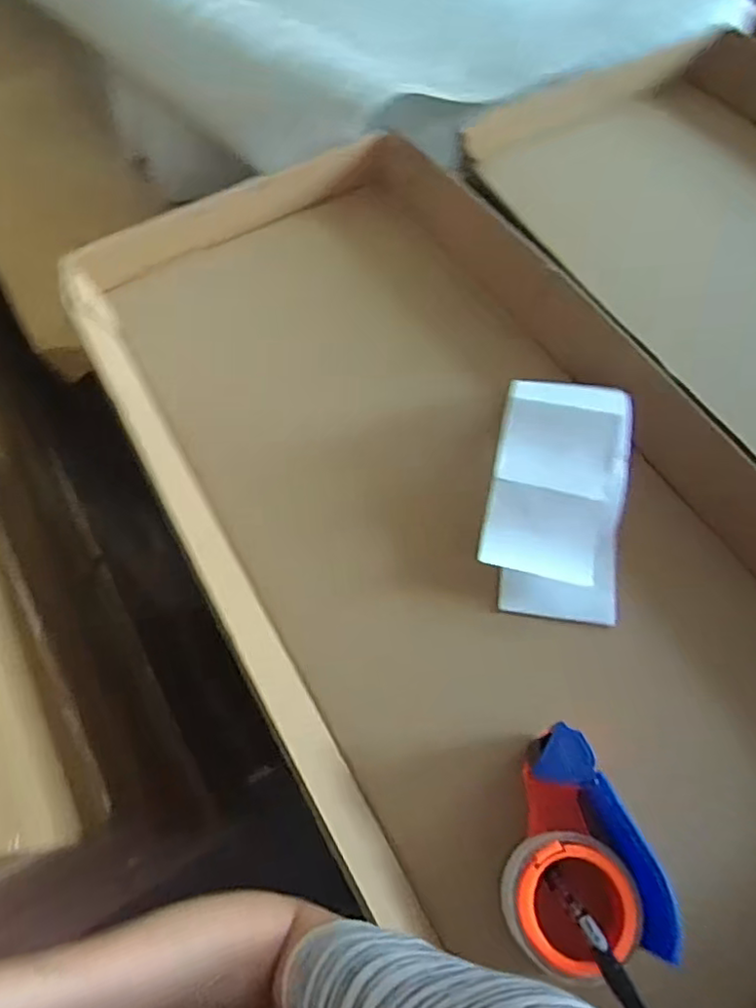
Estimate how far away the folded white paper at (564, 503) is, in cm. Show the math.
Edges: (563, 383), (543, 618)
Actual span ≈ 21.3 cm
Span in the image = √((563 - 543)² + (618 - 383)²) = 236 px
Focal length ≈ 630 px
Distance = focal length × actual span / span in the image = 630 × 21.3 / 236 = 56.9 cm
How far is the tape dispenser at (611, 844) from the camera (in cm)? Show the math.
Edges: (543, 733), (678, 963)
Actual span ≈ 18.8 cm
Span in the image = √((678 - 543)² + (963 - 733)²) = 267 px
Distance = focal length × actual span / span in the image = 630 × 18.8 / 267 = 44.4 cm
